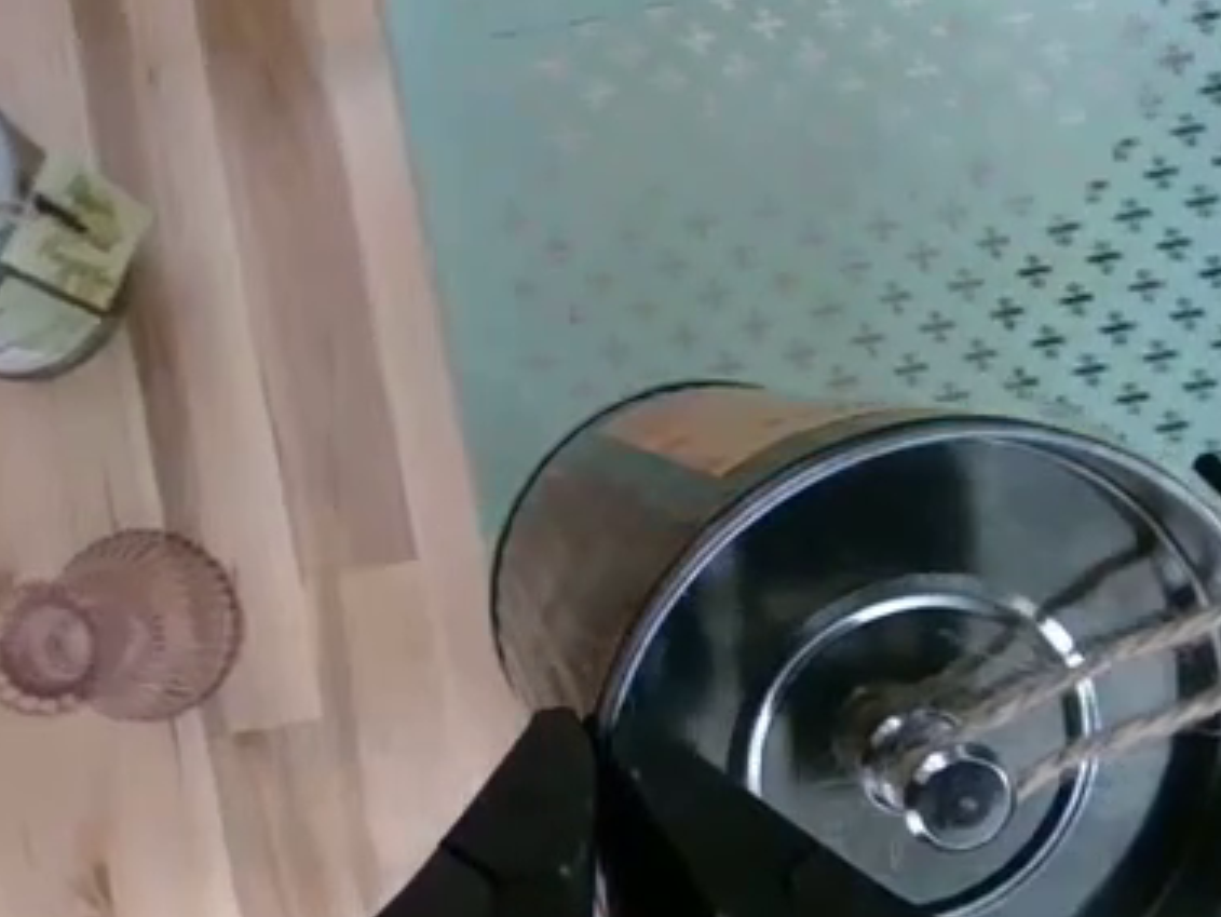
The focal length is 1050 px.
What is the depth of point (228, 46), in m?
0.38
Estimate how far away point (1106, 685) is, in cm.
12.2
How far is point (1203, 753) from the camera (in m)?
0.13
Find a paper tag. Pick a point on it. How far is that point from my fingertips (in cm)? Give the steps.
Where the fingertips would meet: at (599, 756), depth ≈ 10.9 cm
Paper tag: at (76, 260), depth ≈ 31.6 cm
Forward = object depth − fingertip depth = 31.6 − 10.9 = 20.7 cm
Right of the fingertips ≈ -13.8 cm
Down from the fingertips ≈ -11.4 cm
Distance = √(forward² + right² + down²) = √(20.7² + (-13.8)² + (-11.4)²) = 27.4 cm
